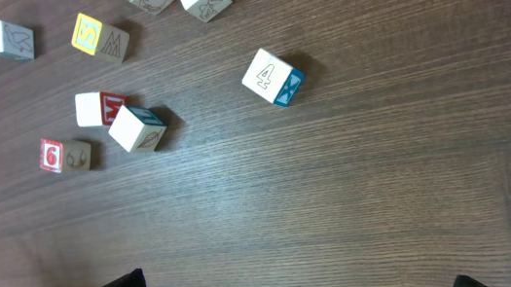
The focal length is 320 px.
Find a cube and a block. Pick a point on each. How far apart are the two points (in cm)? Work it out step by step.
Cube: at (12, 43), depth ~ 31.9 cm
Block: at (273, 79), depth ~ 22.9 cm
Gap across the image ~ 28.1 cm
Depth gap = 31.9 - 22.9 = 9.0 cm
Straight-line distance = sqrt(gap across the image**2 + depth gap**2) = sqrt(28.1**2 + 9.0**2) = 29.5 cm
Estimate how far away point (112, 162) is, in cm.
31.9
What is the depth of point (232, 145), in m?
0.277
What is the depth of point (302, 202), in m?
0.262
